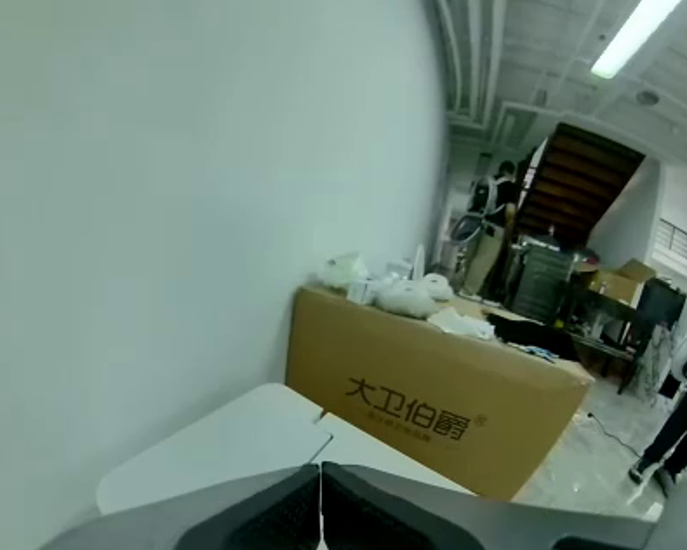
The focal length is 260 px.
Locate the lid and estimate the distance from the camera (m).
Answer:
(235, 448), 0.321 m

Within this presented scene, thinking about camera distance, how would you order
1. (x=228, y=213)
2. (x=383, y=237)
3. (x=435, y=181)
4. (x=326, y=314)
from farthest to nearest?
1. (x=435, y=181)
2. (x=383, y=237)
3. (x=326, y=314)
4. (x=228, y=213)

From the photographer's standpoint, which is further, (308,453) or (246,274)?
(246,274)

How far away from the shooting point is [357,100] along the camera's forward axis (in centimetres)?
88.0

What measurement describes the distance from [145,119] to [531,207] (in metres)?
4.916

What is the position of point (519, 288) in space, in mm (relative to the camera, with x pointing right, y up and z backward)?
(2095, -77, -2932)

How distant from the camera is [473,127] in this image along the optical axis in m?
3.411

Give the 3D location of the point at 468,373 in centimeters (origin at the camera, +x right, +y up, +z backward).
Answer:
(30.0, -21.8, -56.8)

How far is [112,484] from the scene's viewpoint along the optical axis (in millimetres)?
189

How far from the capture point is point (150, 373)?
0.355 m

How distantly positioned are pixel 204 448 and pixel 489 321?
0.908 metres

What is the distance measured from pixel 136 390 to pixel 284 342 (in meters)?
0.460

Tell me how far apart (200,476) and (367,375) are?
487mm

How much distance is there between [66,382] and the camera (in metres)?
0.221

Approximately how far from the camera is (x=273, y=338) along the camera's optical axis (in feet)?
2.292

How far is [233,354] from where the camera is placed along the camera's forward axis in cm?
55.4

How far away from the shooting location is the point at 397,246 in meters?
1.871

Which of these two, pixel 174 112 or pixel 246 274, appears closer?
pixel 174 112
